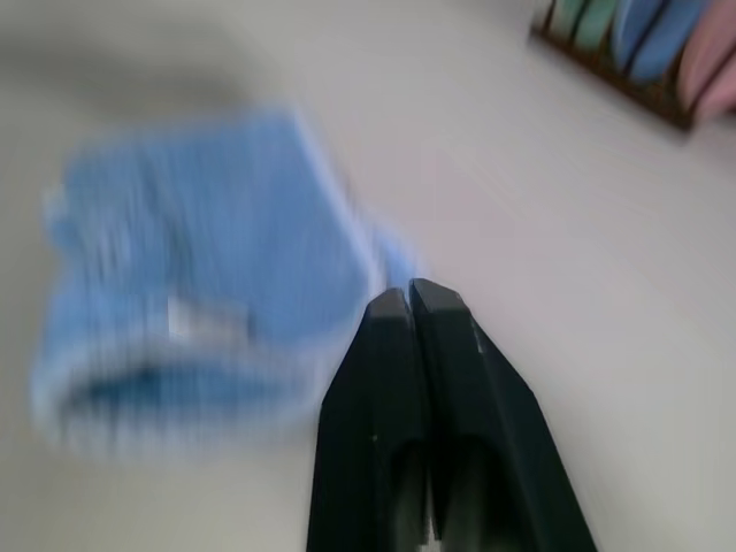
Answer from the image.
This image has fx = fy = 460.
Prompt: The spot at (138,363) or the spot at (504,392), which one's closer?
Response: The spot at (504,392).

Prompt: Is it more than 40 cm from the camera to the spot at (194,152)?
Response: No.

Prompt: Distance from camera to the spot at (91,270) minus distance to the spot at (77,382): what is it?
Response: Around 3.5 cm.

Prompt: How long would a straight line from the spot at (138,363) to the spot at (504,392) be?
Response: Around 13.3 cm.

Prompt: Depth-wise, which is further back, the spot at (219,255) or the spot at (268,363)?
Response: The spot at (219,255).

Prompt: Distance from the spot at (194,152) to the spot at (91,270)?
Response: Around 8.6 cm.

